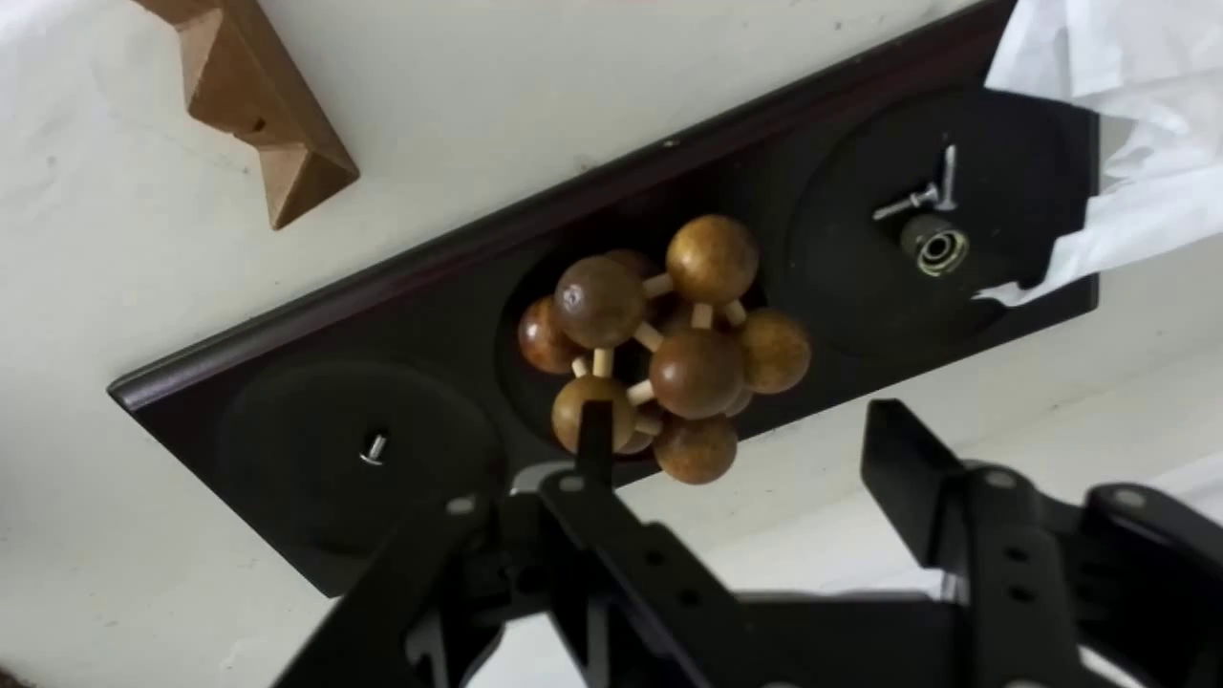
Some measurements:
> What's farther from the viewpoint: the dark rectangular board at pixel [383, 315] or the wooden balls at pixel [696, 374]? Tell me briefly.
That's the dark rectangular board.
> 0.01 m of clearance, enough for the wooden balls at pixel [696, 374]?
no
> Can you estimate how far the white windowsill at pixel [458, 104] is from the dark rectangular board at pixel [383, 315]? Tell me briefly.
Estimated: 0.064 m.
